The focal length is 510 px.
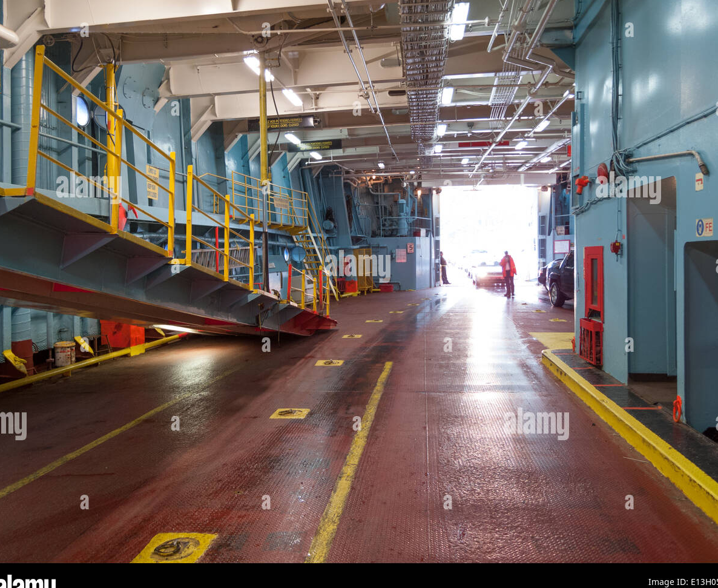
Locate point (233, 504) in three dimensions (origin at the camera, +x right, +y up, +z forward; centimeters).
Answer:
(-103, -173, 422)

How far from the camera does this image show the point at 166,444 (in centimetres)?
566

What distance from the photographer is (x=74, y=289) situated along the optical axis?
228 inches

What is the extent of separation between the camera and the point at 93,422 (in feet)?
21.2

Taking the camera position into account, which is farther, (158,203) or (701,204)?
(158,203)

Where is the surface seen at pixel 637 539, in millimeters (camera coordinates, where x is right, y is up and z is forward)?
(1940, -1711, 3586)

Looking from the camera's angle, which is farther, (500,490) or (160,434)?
(160,434)

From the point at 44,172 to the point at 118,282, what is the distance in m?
4.97

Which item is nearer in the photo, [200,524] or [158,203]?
[200,524]

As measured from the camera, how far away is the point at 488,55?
1175 cm

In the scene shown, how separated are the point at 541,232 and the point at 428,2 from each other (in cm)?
2721

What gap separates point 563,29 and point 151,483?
9.31 metres

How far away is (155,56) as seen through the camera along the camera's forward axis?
10874mm

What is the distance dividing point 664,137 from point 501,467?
413cm

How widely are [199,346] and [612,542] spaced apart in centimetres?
1018

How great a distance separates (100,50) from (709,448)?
12.1 m

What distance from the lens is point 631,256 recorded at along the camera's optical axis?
7.01m

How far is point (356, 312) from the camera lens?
18.5 m

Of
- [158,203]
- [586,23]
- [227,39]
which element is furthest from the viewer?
[158,203]

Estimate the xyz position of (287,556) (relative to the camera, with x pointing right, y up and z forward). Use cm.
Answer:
(-48, -176, 345)

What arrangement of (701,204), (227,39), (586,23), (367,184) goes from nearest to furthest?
(701,204)
(586,23)
(227,39)
(367,184)

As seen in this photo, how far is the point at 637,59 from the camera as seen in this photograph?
661 cm

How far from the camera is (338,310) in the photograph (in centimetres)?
1940
